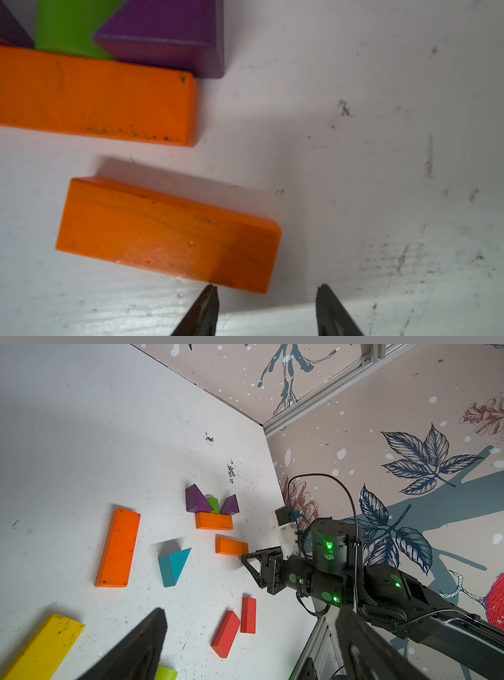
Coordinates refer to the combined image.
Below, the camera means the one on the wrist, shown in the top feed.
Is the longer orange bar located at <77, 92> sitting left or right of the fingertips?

left

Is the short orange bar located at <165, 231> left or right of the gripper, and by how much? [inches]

left: 1.7

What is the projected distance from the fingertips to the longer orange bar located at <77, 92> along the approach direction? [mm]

25

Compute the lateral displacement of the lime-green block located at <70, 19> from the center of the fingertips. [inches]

left: 3.1

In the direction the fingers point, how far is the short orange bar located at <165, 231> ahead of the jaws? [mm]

6

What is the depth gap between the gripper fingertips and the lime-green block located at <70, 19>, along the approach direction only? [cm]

3.6

